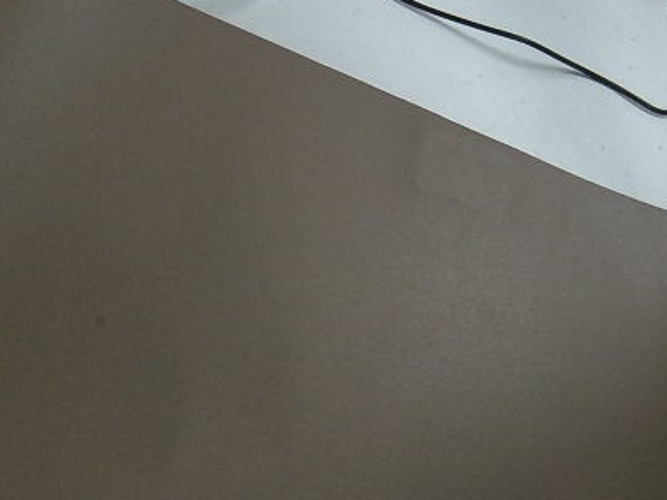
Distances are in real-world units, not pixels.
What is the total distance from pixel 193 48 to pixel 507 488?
17.8cm

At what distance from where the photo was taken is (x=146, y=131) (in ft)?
0.841

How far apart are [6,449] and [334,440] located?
89mm

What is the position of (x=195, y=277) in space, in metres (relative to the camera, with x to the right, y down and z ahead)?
(-0.042, 0.008, 0.244)

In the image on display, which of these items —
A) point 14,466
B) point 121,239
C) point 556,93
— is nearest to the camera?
point 14,466

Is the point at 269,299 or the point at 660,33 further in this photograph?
the point at 660,33

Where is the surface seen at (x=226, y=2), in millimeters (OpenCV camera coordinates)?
(-56, -130, 416)

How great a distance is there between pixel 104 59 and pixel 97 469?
128 millimetres

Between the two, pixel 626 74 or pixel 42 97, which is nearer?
pixel 42 97

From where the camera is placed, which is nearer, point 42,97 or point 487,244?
point 42,97

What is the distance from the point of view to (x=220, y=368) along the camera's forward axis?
23.7 centimetres

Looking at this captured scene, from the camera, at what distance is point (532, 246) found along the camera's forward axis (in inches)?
11.44

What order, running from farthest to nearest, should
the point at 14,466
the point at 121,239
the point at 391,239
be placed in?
the point at 391,239 > the point at 121,239 > the point at 14,466

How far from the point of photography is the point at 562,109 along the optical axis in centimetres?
47.3

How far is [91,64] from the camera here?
258 mm

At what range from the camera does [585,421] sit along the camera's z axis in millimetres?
272

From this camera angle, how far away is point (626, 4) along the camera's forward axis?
1.738ft

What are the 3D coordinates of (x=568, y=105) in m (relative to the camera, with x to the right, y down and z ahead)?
(0.143, -0.088, 0.475)

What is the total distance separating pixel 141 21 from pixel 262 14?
0.161m

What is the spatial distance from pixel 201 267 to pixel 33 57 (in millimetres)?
85

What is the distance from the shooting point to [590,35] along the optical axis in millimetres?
505

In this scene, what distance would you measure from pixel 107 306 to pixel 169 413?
0.115ft

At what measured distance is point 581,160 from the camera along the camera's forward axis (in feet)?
1.517
